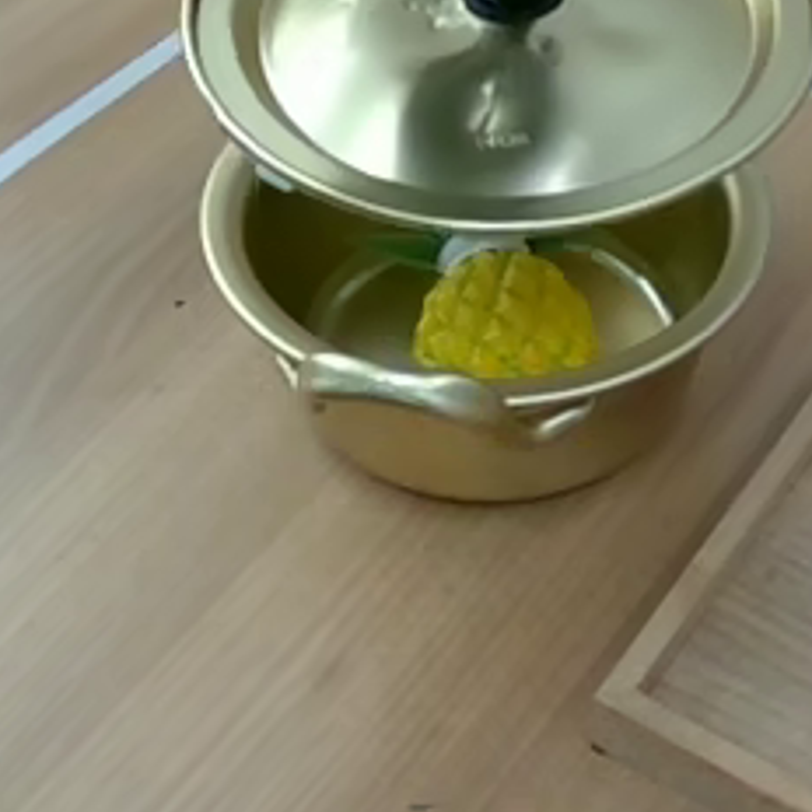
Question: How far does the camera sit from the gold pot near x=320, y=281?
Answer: 44.1 centimeters

